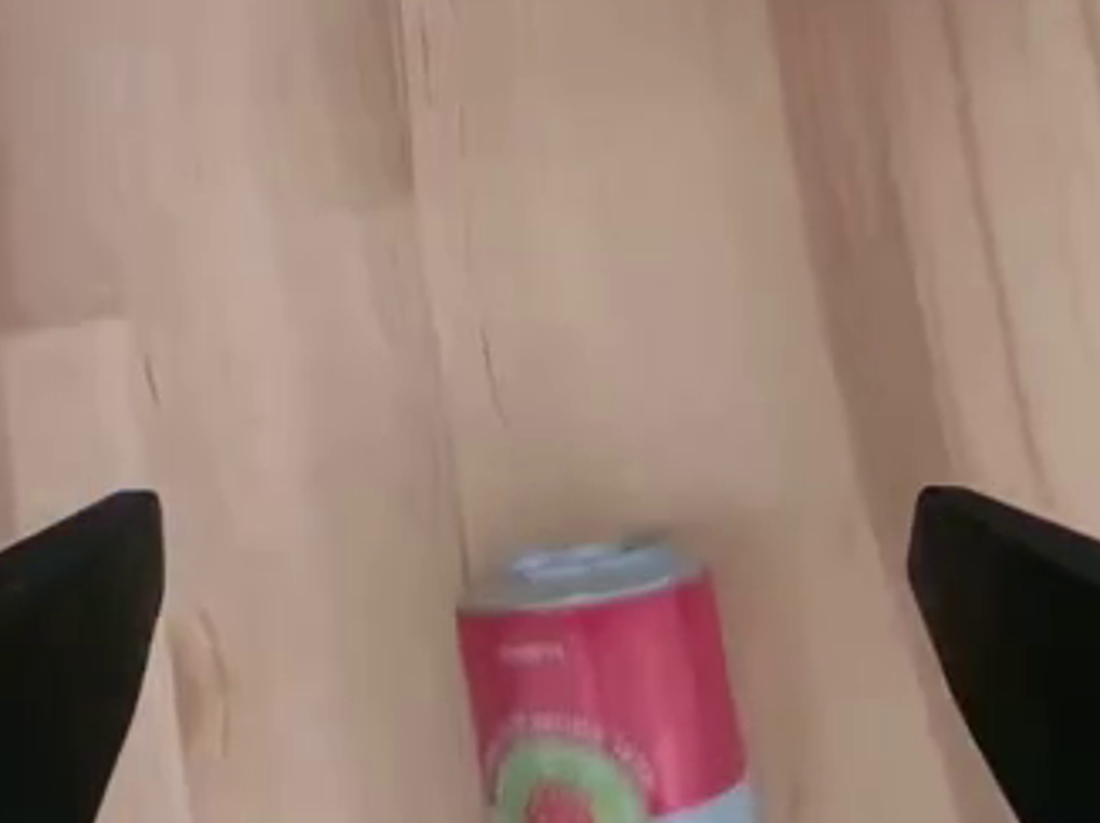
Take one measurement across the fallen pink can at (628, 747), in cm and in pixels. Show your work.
Physical size ~ 6.6 cm
Opposite edges: (481, 770), (741, 731)
Size in pixels = sqrt((741 - 481)**2 + (770 - 731)**2) = 263 px
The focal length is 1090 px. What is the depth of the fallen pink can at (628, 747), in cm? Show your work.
Depth = focal length * physical size / size in pixels = 1090 * 6.6 / 263 = 27.4 cm
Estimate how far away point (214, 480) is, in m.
0.328
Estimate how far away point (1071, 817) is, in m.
0.086
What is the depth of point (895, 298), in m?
0.318
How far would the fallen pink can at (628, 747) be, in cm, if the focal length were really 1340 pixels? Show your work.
Depth = focal length * physical size / size in pixels = 1340 * 6.6 / 263 = 33.6 cm
